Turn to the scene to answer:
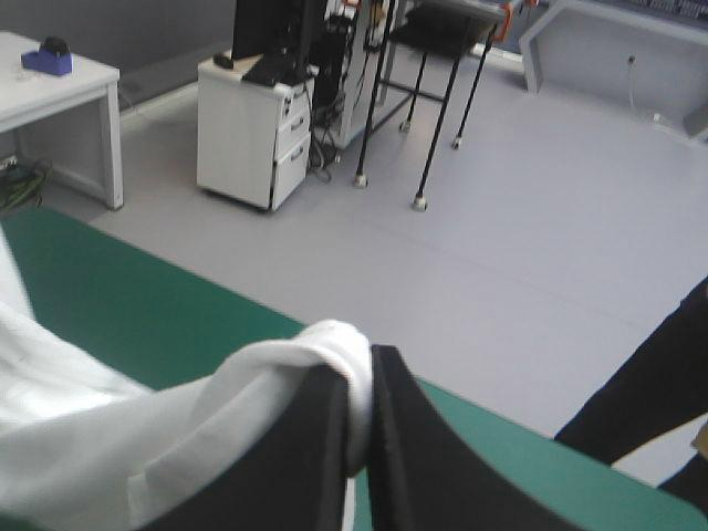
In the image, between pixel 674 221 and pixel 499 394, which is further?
pixel 674 221

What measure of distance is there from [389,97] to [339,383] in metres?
3.601

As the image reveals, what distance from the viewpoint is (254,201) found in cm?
248.1

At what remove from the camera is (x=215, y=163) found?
2.454 m

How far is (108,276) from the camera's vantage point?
888 mm

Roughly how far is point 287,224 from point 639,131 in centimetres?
311.0

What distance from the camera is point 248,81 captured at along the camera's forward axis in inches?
85.93

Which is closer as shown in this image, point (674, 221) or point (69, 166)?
point (69, 166)

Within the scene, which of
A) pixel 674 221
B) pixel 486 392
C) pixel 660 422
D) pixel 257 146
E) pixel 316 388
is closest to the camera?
pixel 316 388

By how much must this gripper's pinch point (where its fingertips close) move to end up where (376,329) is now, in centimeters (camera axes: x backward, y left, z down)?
(-187.4, -8.5, 29.5)

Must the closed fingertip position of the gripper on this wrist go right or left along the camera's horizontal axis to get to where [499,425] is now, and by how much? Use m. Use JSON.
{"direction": "right", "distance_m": 0.210}

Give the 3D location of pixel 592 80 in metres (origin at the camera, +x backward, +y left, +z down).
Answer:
(-4.177, -1.814, -1.211)

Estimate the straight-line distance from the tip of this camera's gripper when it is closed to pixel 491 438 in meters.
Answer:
0.721

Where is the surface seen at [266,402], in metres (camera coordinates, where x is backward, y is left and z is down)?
(-0.106, 0.017, 0.032)

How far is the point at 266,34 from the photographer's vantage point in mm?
2198

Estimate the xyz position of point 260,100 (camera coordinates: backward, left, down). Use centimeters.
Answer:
(-220.6, 37.3, -56.3)

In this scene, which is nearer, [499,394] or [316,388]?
[316,388]

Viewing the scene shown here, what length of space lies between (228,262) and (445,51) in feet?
4.331

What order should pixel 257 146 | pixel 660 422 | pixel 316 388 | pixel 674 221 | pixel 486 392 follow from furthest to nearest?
pixel 674 221, pixel 257 146, pixel 486 392, pixel 660 422, pixel 316 388

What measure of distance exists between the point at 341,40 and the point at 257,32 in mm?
651

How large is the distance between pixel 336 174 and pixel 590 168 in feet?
5.544

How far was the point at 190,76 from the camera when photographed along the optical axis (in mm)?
3470

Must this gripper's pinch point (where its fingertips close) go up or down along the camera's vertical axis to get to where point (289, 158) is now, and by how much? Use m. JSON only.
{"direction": "up", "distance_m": 0.399}

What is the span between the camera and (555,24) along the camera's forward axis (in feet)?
13.401

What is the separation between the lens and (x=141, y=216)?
2.336 meters

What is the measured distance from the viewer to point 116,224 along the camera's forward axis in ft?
7.436

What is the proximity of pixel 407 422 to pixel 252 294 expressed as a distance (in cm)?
200.8
